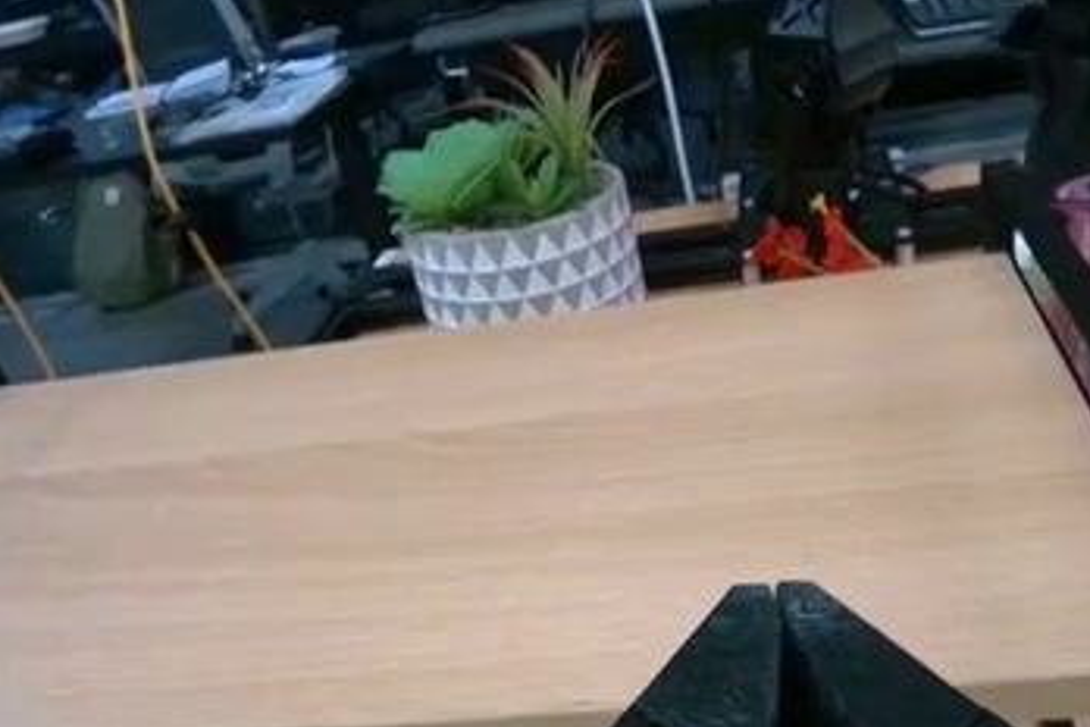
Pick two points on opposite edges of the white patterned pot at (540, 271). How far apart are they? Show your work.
Real size ≈ 12.3 cm
Edge pixels: (415, 269), (630, 230)
Size in pixels = √((630 − 415)² + (269 − 230)²) = 219 px
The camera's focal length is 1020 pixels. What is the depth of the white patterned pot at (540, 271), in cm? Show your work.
Distance = focal length × real size ÷ size in pixels = 1020 × 12.3 ÷ 219 = 57.3 cm
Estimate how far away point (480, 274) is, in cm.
55.0
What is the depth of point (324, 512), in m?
0.29
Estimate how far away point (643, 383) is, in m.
0.32
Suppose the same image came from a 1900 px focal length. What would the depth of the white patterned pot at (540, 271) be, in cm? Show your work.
Distance = focal length × real size ÷ size in pixels = 1900 × 12.3 ÷ 219 = 106.7 cm
